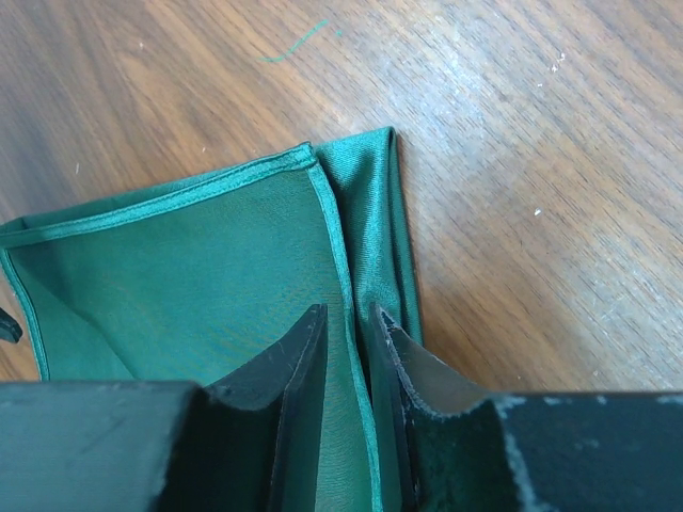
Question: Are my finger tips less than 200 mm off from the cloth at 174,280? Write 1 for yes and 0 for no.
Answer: 1

